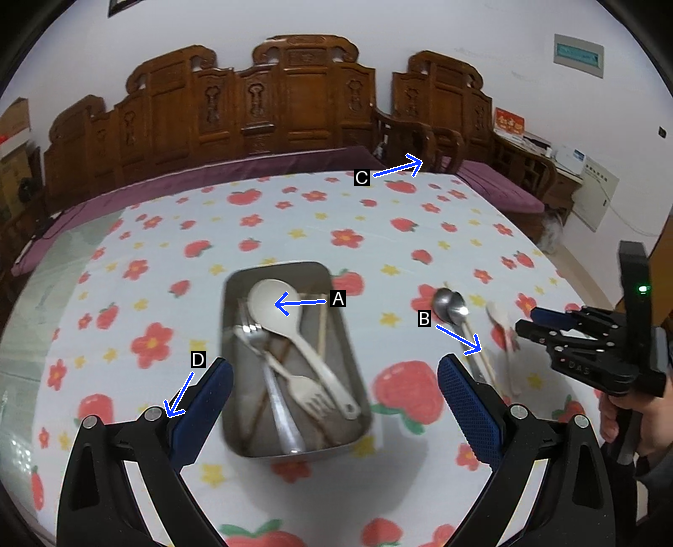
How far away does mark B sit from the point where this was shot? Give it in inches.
11.3
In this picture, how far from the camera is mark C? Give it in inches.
30.6
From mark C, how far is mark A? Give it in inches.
29.8
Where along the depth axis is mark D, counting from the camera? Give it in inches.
2.6
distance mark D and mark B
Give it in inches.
12.9
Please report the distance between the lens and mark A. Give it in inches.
10.8
